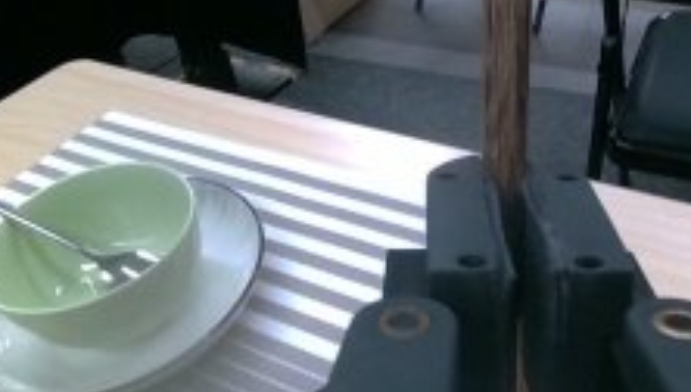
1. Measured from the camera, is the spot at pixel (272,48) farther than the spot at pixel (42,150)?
yes
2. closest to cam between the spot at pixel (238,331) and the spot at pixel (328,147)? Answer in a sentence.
Pretty sure it's the spot at pixel (238,331).
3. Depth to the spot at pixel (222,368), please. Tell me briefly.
Depth: 16.0 inches.
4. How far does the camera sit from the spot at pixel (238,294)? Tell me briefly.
Approximately 16.9 inches.
